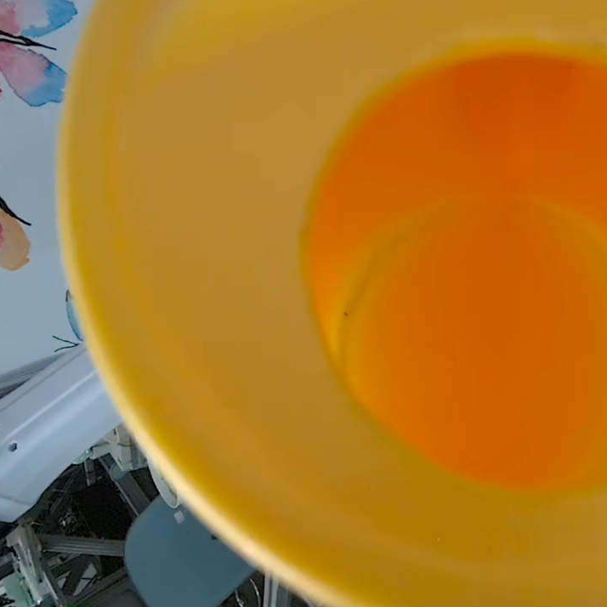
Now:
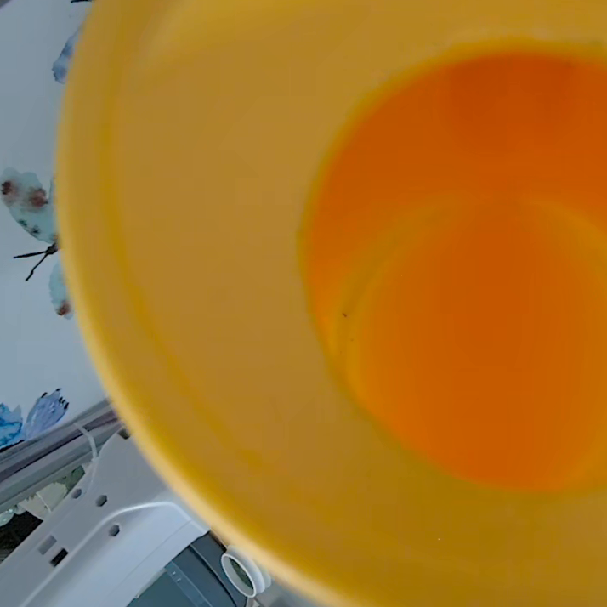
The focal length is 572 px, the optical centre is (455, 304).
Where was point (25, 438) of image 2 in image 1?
hidden
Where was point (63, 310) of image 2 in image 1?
hidden
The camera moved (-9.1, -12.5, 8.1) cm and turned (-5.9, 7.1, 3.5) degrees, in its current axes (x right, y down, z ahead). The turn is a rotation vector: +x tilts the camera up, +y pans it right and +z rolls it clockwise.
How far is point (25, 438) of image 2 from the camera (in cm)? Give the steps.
Match in image 1: hidden, so can't triangulate
Estimated depth ≈ 56.9 cm
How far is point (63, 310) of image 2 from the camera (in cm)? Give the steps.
Match in image 1: hidden, so can't triangulate
Estimated depth ≈ 56.4 cm
